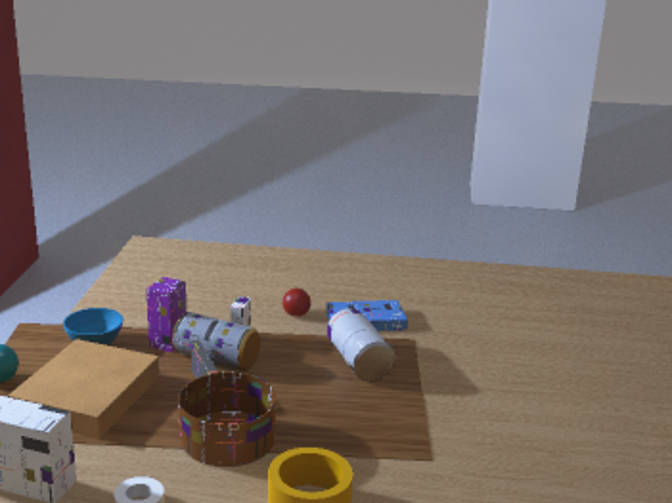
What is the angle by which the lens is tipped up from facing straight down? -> Approximately 67 degrees
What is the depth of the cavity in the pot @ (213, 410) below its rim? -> Approximately 2.4 in
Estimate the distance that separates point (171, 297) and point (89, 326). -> Approximately 6.6 in
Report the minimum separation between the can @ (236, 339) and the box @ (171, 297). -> Approximately 0.5 in
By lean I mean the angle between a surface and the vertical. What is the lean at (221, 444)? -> Approximately 2 degrees
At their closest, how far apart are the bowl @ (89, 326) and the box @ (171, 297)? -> Approximately 1.6 in
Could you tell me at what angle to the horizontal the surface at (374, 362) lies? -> Approximately 90 degrees
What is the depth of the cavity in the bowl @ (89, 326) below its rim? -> Approximately 1.4 in
